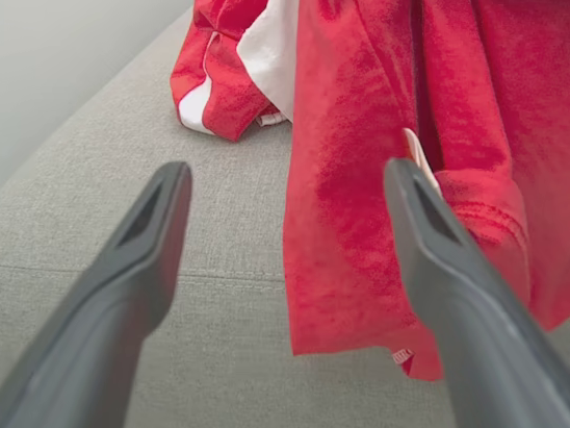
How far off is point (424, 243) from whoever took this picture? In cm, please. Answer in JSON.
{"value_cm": 8}
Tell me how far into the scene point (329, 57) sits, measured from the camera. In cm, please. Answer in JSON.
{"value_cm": 16}
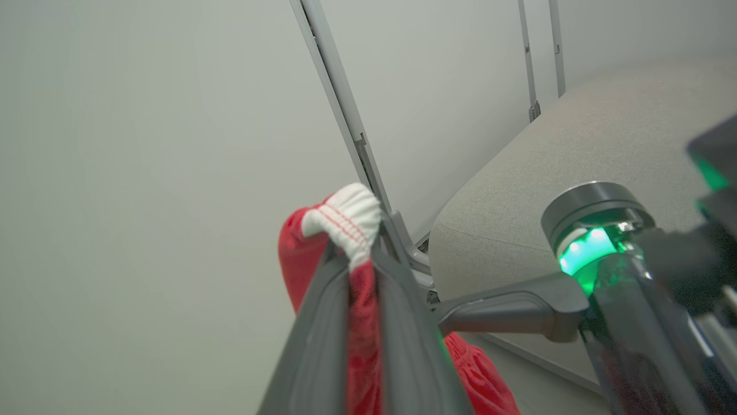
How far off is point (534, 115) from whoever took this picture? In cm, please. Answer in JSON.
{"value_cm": 141}
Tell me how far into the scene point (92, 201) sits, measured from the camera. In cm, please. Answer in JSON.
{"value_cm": 43}
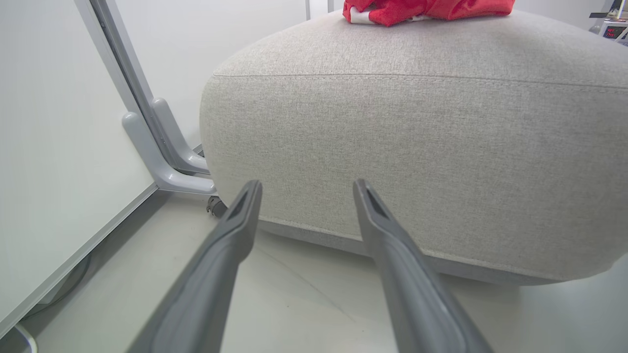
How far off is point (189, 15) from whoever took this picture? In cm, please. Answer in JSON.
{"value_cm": 59}
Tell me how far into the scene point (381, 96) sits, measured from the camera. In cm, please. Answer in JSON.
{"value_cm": 23}
